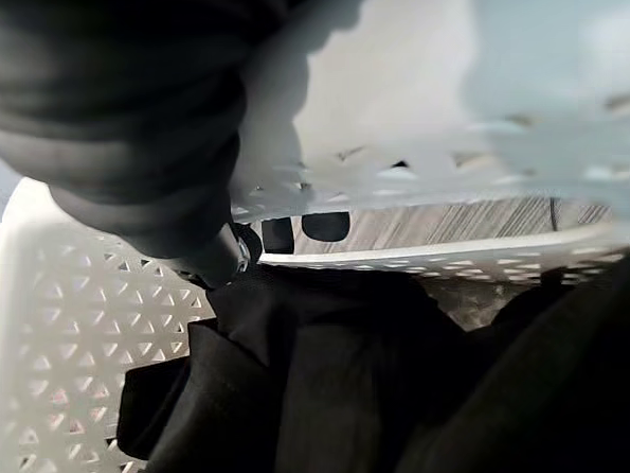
- Distance from camera: which is greater, point (59, 425) or point (12, 42)? Answer in a sentence.
- Between point (59, 425) and point (12, 42), the one lying at greater depth is point (59, 425).
- In this photo, does point (79, 419) lie less than 9 centimeters from the point the shot was taken from?
- no
- Guess how far point (45, 316) is from the lens. Answer in a sentence.
- The depth of point (45, 316) is 13.5 centimeters.
- What's the depth to point (513, 275)? Answer in a sentence.
- The image puts point (513, 275) at a depth of 11.7 centimeters.
- When you look at this picture and think about how far things are from the camera, which would you say is nearer, point (523, 161) or point (305, 459)? Answer in a sentence.
- For point (523, 161) versus point (305, 459), closer to the camera is point (523, 161).
- Can you measure point (305, 459) to point (45, 316)? Answer in a sentence.
- As the crow flies, point (305, 459) to point (45, 316) is 12.7 centimeters.
